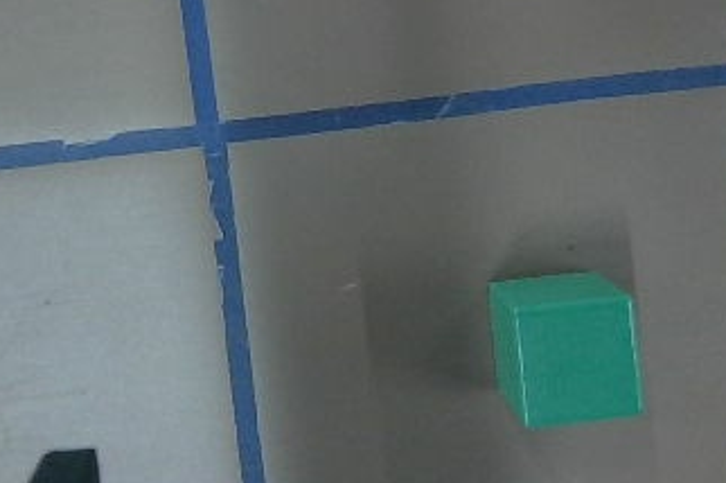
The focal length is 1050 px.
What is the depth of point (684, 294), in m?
0.470
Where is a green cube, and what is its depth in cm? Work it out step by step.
Location: (567, 357)
Opposite edges: (557, 277), (574, 422)
Span in pixels = sqrt((574 - 557)^2 + (422 - 277)^2) = 146 px
Physical span ≈ 6.0 cm
Distance from the camera = focal length * physical span / span in pixels = 1050 * 6.0 / 146 = 43.2 cm
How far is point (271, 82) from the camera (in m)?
0.454
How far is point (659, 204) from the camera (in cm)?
46.8
